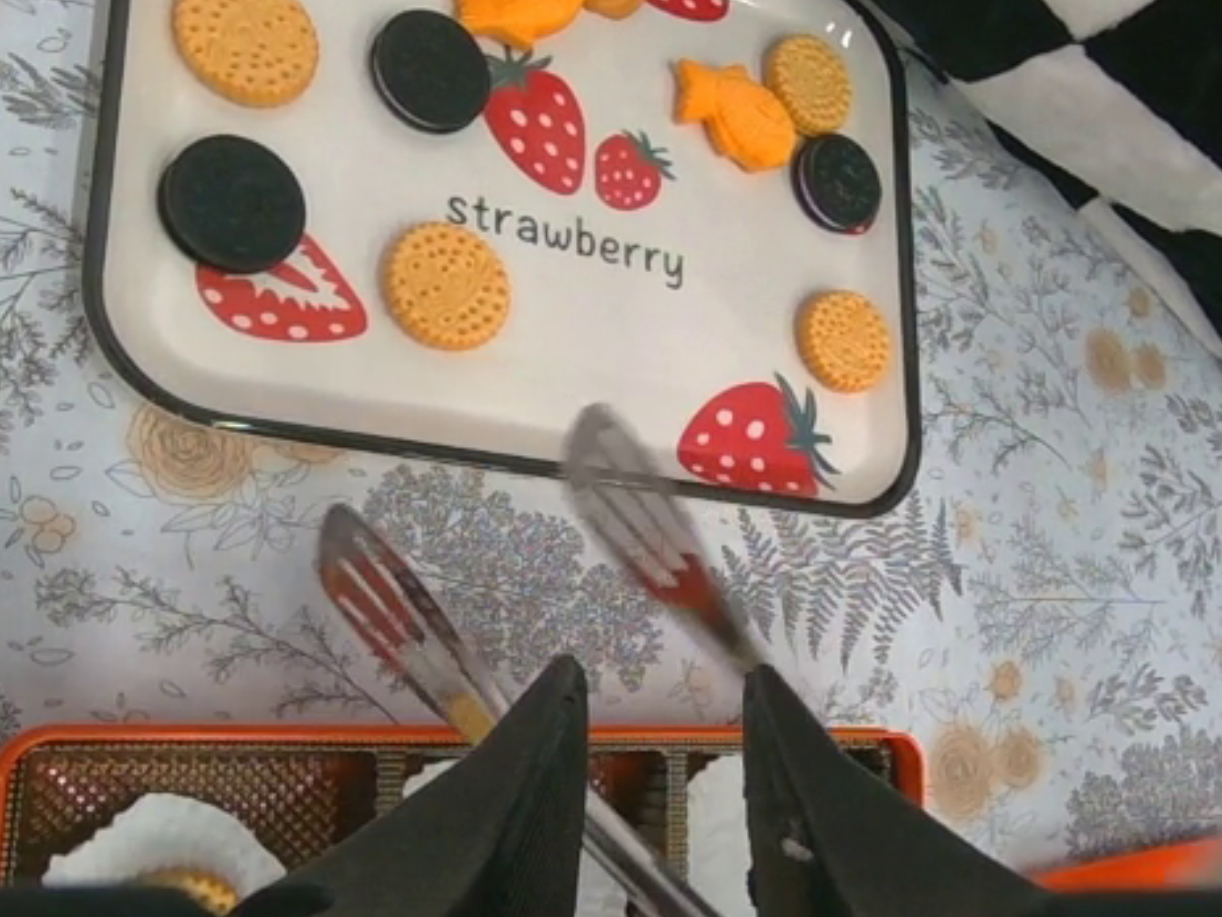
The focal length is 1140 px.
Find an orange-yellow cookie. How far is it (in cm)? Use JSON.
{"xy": [248, 48], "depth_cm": 39.5}
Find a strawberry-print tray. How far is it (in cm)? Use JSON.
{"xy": [667, 259], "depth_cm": 48.9}
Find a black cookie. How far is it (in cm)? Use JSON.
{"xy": [233, 201], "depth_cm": 38.2}
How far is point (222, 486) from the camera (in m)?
0.38
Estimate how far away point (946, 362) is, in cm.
57.8
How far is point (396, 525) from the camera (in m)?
0.41
